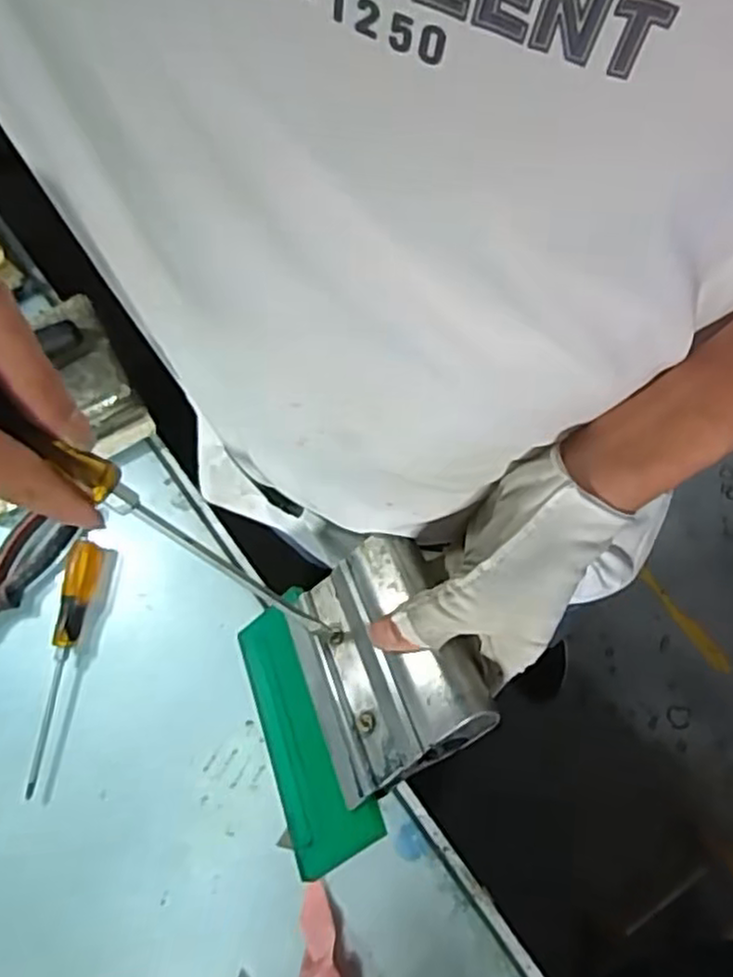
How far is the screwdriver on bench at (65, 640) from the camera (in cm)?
69.3
